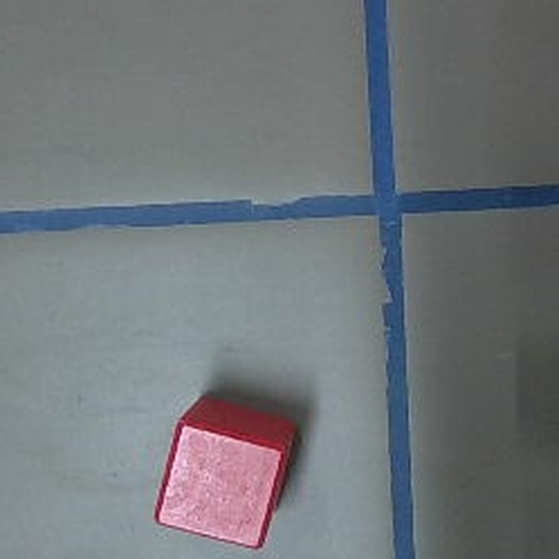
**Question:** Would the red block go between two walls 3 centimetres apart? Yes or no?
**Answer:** no

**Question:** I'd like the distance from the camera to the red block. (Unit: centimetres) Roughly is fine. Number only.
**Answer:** 45

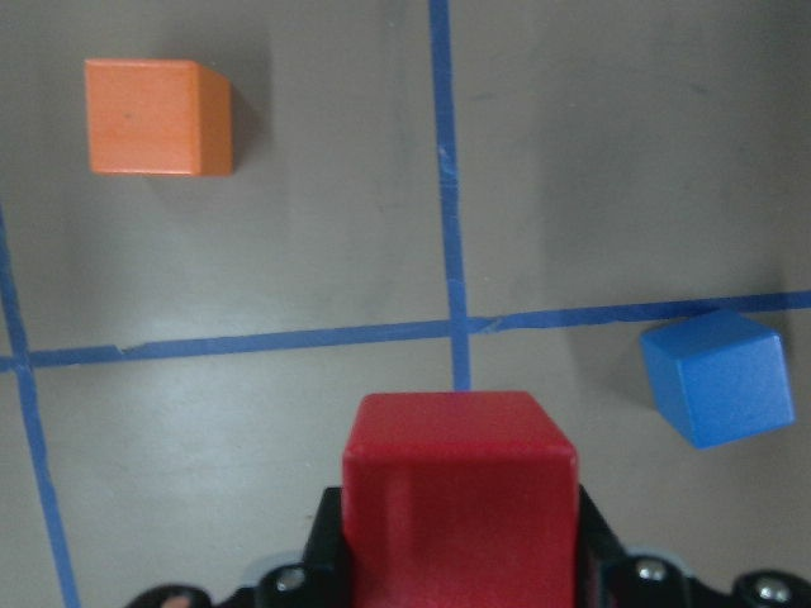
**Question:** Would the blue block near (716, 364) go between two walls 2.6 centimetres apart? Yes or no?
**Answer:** no

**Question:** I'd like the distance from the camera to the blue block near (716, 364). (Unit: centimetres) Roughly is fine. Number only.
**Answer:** 28

